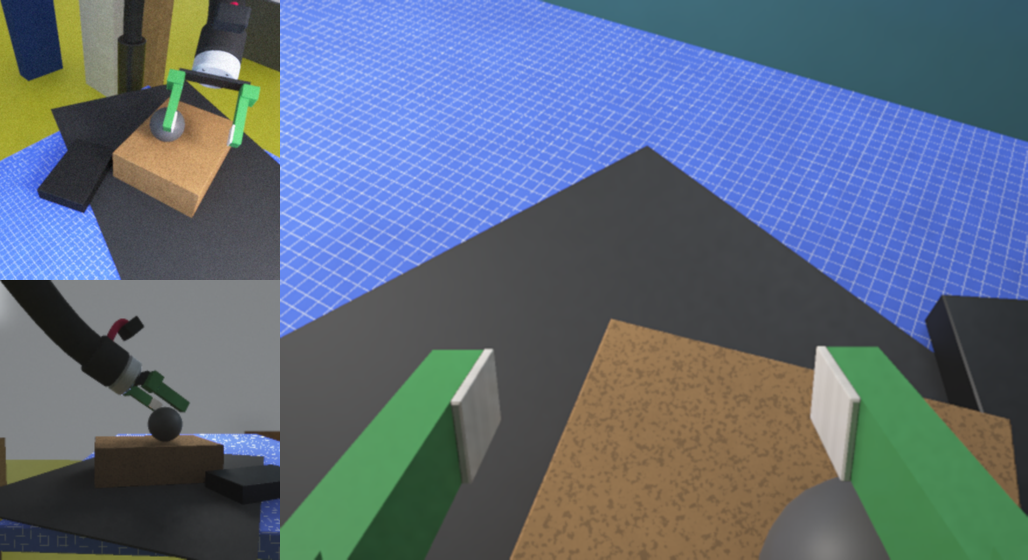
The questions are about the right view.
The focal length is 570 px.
Operator: How far from the point at 534,126 is the point at 531,253? I need it in cm. Reply in plain English.
Robot: About 12.3cm, straight-line.
Operator: How far into the scene is the point at 702,22, counting from the camera? I need it in cm. Reply in plain English.
Robot: 59.2cm or so.
Operator: Range to the point at 437,347? I need it in cm. Reply in plain English.
Robot: It's about 27.8cm away.
Operator: Tell me how far into the scene the point at 908,40 sits, measured from the camera. I need it in cm. Reply in plain English.
Robot: Depth: 50.7cm.
